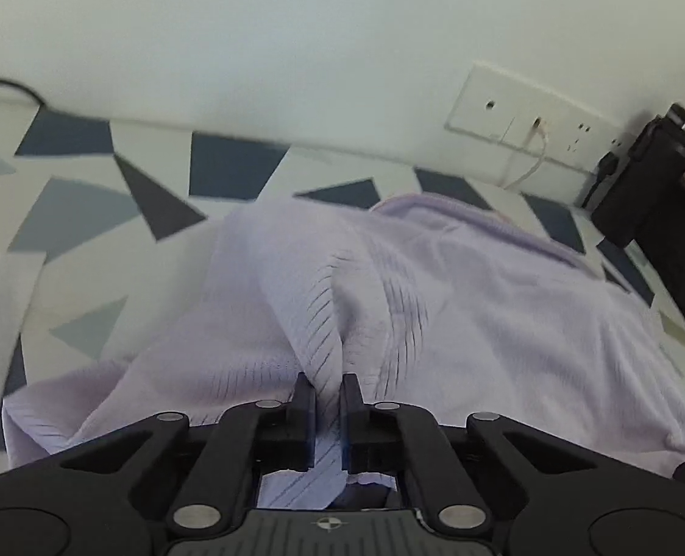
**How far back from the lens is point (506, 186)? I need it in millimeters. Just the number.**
618

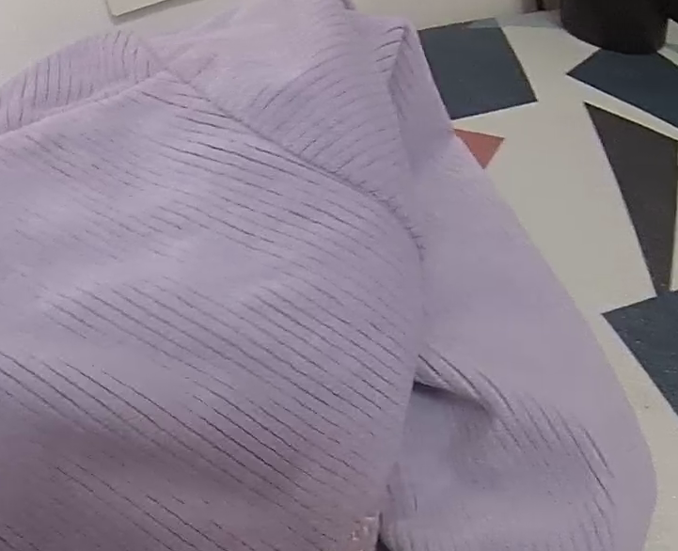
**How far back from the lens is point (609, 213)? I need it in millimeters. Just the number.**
354

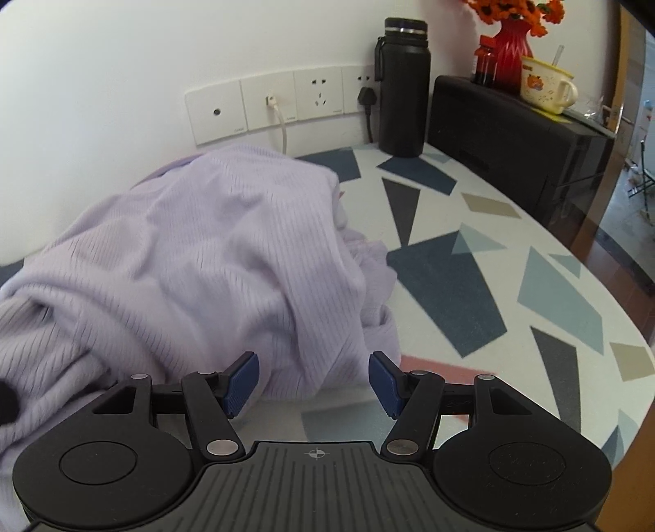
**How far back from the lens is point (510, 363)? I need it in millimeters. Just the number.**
232

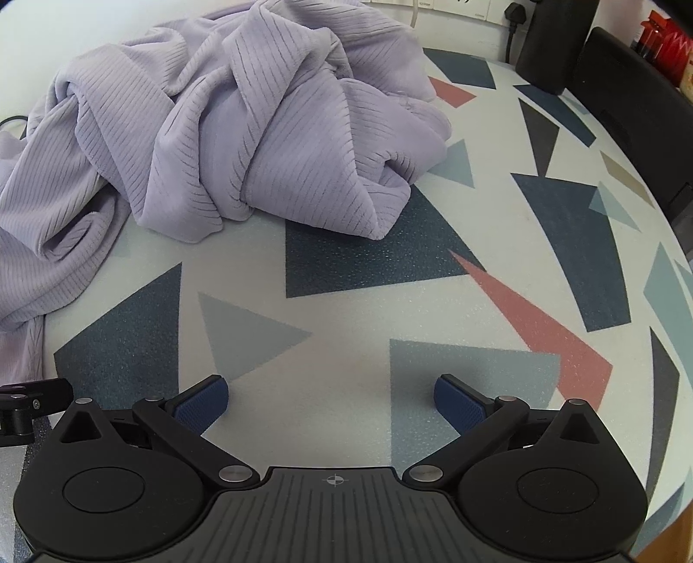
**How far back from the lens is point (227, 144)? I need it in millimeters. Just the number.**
141

